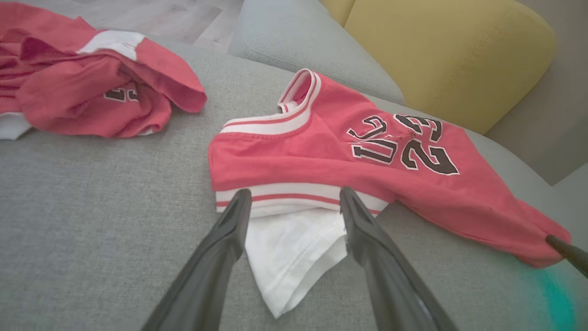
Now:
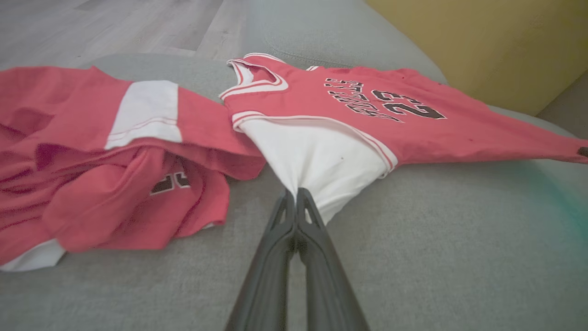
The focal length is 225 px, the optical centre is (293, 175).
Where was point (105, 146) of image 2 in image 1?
[77, 51]
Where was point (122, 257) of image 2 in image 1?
[72, 142]
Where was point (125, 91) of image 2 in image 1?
[100, 32]
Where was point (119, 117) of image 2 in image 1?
[91, 41]
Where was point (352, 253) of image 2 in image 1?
hidden
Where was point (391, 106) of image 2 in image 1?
hidden
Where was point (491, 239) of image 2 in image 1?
hidden
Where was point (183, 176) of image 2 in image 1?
[134, 93]
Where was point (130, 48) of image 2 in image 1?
hidden
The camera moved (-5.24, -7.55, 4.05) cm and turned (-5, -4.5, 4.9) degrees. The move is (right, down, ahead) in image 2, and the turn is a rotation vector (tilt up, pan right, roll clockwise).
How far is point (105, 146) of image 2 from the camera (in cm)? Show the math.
Same point in image 1: (77, 51)
Lens distortion: too large to triangulate
Depth by eye: about 11.8 cm
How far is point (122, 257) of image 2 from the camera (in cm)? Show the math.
Same point in image 1: (72, 142)
Lens distortion: too large to triangulate
Depth by eye: about 13.2 cm
